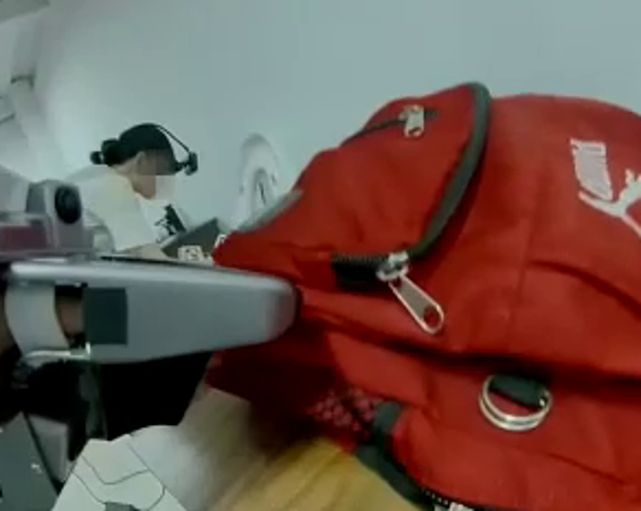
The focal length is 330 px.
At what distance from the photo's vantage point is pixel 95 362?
0.11m

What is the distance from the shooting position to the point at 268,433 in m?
0.19

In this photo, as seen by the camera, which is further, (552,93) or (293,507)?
(552,93)

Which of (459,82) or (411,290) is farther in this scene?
(459,82)

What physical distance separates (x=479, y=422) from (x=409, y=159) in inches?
6.04

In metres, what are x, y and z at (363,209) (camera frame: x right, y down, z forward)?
(0.023, -0.025, 0.186)

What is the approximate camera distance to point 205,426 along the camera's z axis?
22.1 cm

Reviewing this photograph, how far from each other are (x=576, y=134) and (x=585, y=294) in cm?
13.1

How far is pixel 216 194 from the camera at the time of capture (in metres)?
1.77

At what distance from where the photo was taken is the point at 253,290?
0.418 feet

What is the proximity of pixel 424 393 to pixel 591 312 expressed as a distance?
8.1 cm

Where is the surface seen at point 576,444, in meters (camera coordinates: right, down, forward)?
(0.105, 0.072, 0.095)

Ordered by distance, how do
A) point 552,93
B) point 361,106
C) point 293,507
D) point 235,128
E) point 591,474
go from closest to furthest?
point 591,474 < point 293,507 < point 552,93 < point 361,106 < point 235,128

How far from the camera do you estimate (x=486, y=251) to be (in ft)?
0.47

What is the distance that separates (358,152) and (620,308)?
182 mm

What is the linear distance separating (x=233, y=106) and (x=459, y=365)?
1.50 meters

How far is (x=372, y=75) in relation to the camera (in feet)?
3.23

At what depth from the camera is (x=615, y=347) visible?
0.10 m

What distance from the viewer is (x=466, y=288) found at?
139mm

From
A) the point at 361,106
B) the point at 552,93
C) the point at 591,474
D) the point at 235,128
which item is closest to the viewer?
the point at 591,474

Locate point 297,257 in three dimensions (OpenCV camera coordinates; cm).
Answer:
(-1.3, 0.1, 18.9)

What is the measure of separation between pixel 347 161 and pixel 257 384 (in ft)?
0.50
